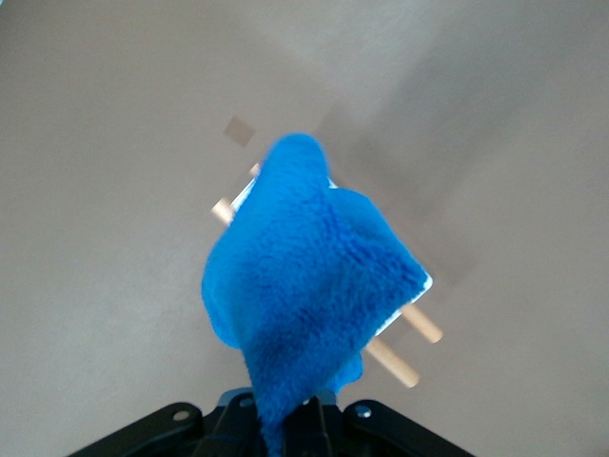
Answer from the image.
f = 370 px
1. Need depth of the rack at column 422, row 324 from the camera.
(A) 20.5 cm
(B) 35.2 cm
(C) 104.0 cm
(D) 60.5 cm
B
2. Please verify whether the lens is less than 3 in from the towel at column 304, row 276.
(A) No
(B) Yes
A
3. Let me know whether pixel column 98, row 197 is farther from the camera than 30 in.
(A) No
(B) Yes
A
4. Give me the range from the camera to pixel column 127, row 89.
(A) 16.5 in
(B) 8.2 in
A
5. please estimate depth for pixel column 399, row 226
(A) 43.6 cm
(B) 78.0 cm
A
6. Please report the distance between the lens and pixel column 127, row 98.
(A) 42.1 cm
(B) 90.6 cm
A
